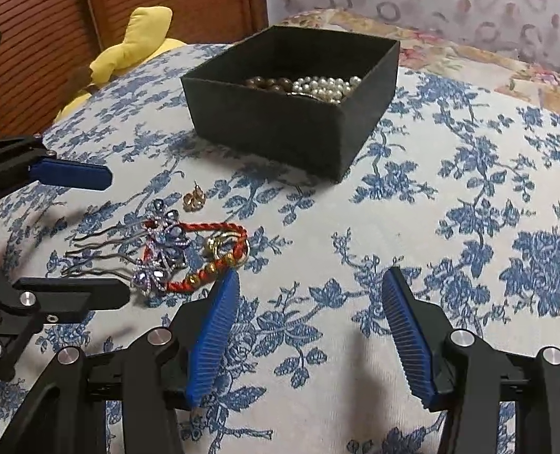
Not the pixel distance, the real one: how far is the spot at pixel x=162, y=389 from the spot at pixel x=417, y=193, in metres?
0.179 metres

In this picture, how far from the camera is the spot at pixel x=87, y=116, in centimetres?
33.1 centimetres

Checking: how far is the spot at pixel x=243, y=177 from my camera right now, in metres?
0.220 metres

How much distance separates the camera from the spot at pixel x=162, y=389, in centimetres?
6.7 centimetres

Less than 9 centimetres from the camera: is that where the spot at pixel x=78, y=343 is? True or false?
false

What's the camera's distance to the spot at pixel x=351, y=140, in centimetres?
19.6 centimetres

